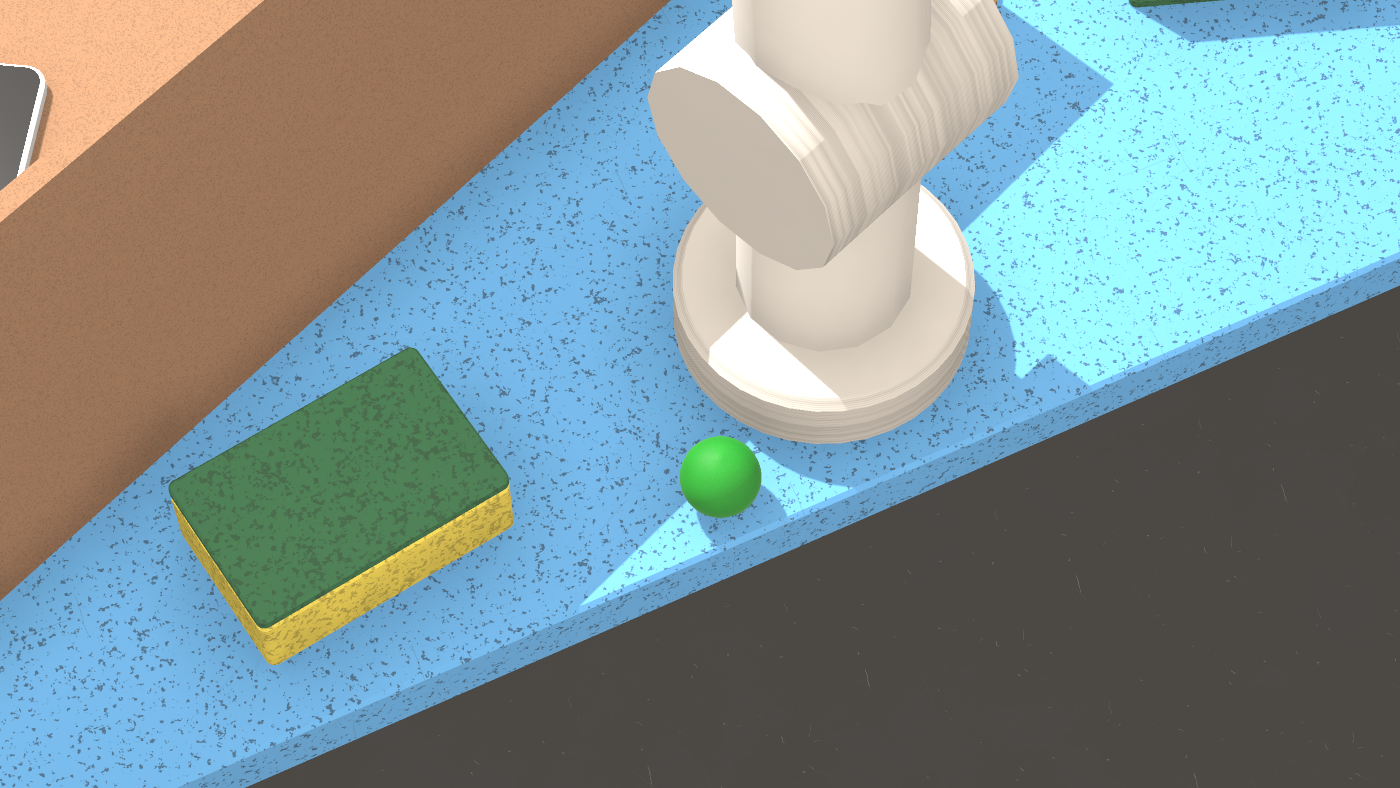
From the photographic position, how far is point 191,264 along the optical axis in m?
1.318

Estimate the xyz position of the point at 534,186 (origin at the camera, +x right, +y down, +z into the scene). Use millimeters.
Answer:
(-71, -89, 1460)

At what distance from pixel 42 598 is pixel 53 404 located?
103mm

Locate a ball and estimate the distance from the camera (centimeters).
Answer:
(720, 477), 135.6 centimeters

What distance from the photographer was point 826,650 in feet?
7.781

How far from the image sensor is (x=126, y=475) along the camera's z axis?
54.48 inches

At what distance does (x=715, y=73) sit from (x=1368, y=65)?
0.387 meters

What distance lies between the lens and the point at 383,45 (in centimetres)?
133.0

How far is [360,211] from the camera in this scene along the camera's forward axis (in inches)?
55.15

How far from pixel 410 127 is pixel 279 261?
0.077 metres

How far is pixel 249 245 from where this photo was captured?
52.95 inches

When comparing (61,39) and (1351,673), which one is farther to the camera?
(1351,673)

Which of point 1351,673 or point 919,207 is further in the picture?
point 1351,673

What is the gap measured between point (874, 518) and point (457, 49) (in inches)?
42.90

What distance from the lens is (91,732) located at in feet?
4.388

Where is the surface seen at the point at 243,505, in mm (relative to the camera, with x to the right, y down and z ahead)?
(-179, 44, 1340)

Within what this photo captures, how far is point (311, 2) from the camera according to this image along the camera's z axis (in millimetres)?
1267

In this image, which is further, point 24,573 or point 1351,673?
point 1351,673
